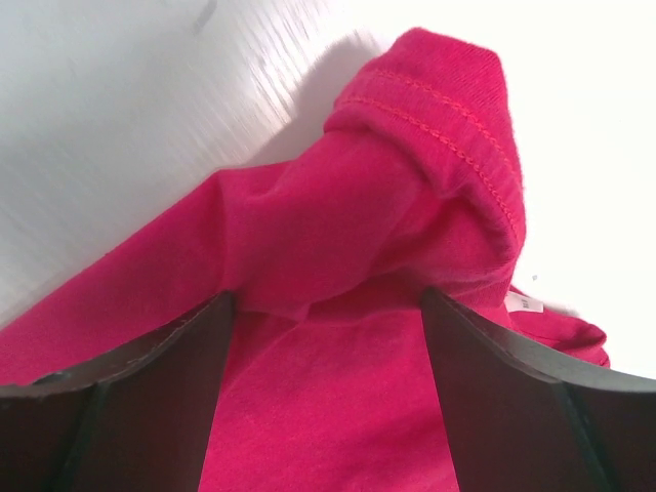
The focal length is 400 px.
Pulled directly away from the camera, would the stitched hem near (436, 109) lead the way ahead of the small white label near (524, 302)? no
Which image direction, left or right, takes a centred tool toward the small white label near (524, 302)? right
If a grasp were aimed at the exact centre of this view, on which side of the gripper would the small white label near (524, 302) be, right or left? right
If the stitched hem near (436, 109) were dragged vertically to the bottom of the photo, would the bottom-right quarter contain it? yes
